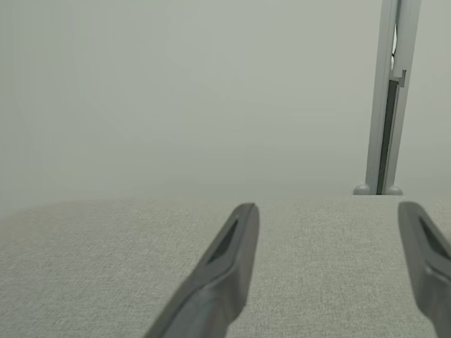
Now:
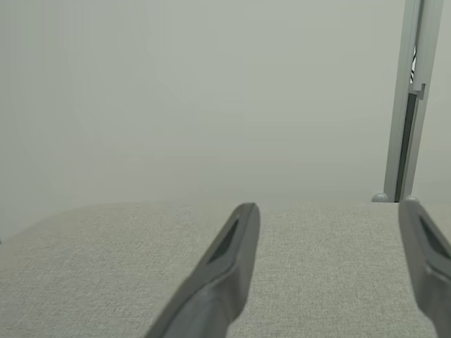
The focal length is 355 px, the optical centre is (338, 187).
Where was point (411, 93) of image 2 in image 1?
[392, 80]
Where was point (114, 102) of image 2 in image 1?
[79, 92]
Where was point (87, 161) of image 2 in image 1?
[54, 156]
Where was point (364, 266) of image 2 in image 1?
[333, 267]
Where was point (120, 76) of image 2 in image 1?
[83, 65]
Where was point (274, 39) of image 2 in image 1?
[247, 24]
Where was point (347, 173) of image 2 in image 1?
[327, 164]
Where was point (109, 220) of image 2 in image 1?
[64, 220]
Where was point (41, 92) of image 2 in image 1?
[0, 83]
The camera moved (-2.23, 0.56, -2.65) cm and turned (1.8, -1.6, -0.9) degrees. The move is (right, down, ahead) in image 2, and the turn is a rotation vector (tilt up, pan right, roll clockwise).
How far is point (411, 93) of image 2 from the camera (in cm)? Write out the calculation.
Same point in image 1: (392, 80)
Lens distortion: small
Corrected for the turn = (392, 80) rotated by (-1.8, 1.6, 0.9) degrees = (403, 93)
Shift in x = 403 - 411 = -8 px, too small to triangulate
Estimated depth ≈ 79.4 cm
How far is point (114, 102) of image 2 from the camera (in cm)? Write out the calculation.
Same point in image 1: (79, 92)
Lens distortion: too large to triangulate
Estimated depth ≈ 73.8 cm
